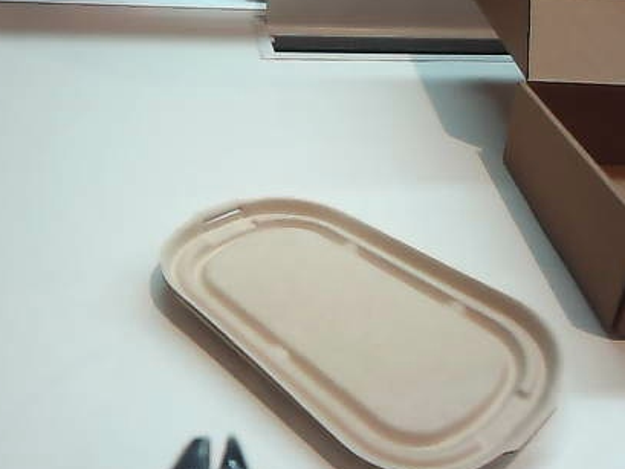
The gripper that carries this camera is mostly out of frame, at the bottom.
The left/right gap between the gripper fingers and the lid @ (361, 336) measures 4.4 cm to the right.
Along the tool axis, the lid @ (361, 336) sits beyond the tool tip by 18.5 cm.
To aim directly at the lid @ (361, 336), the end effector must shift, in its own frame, down.
